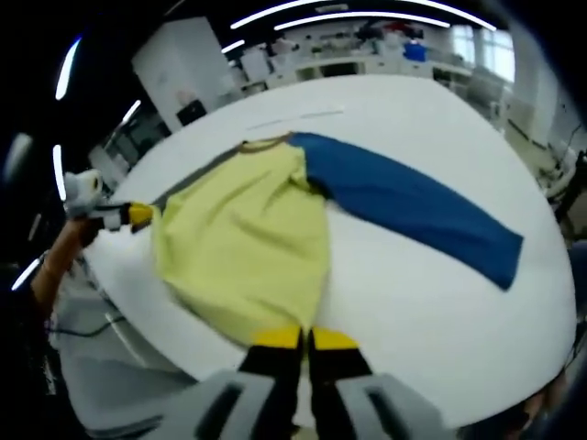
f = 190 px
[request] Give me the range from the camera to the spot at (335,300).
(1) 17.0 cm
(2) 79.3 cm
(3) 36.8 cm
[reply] (1) 17.0 cm
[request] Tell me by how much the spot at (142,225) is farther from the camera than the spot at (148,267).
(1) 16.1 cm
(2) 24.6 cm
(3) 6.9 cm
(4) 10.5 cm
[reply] (4) 10.5 cm
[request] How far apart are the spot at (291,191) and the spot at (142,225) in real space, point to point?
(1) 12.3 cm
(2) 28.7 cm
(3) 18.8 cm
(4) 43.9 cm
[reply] (4) 43.9 cm
